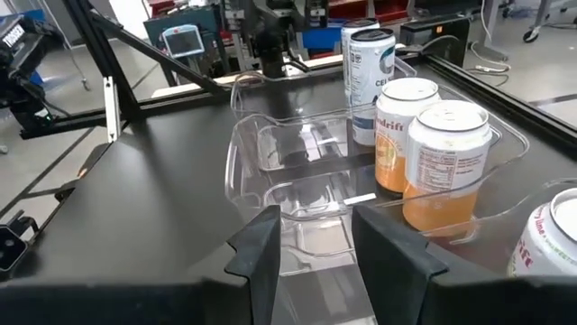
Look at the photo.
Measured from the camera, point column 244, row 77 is seventy-four centimetres away.
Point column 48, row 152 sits two hundred seventy-eight centimetres from the camera.
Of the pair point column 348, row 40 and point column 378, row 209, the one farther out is point column 348, row 40.
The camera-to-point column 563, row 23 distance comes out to three hundred twenty-eight centimetres.
